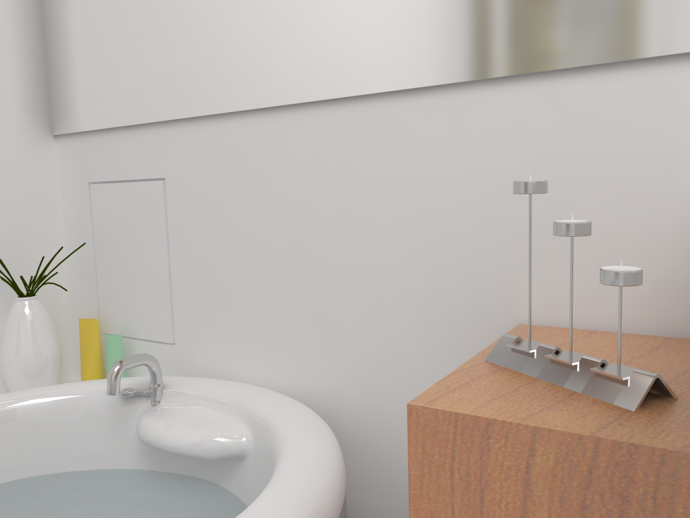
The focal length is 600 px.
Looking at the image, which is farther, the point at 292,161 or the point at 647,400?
the point at 292,161

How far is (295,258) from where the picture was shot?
1020 millimetres

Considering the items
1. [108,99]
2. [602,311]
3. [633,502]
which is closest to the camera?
[633,502]

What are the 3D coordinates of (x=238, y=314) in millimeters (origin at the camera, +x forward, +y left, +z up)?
(1103, 197, -103)

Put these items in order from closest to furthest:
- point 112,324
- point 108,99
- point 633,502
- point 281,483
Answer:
point 633,502, point 281,483, point 108,99, point 112,324

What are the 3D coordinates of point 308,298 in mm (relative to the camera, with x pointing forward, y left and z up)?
(1014, 61, -67)

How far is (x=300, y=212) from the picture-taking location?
3.29 ft

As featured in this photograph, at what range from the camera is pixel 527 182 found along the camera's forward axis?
0.60 meters

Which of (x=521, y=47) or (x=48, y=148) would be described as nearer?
(x=521, y=47)

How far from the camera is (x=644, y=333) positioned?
0.75 meters

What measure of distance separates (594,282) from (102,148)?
999mm

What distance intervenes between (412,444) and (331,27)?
2.17 ft

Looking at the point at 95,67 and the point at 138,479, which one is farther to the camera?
the point at 95,67

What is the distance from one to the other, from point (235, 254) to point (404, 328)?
0.36 metres

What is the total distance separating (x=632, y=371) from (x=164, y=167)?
92 cm

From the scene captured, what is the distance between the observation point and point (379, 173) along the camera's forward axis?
0.92 metres

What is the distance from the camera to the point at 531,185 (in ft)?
1.95

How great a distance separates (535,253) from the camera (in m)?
0.81

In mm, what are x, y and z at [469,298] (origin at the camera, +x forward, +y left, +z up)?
(863, -179, -57)

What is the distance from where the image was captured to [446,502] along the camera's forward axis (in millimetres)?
513

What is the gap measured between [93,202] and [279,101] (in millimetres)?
542

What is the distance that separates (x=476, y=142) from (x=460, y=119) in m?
0.04

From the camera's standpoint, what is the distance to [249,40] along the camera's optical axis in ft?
3.32
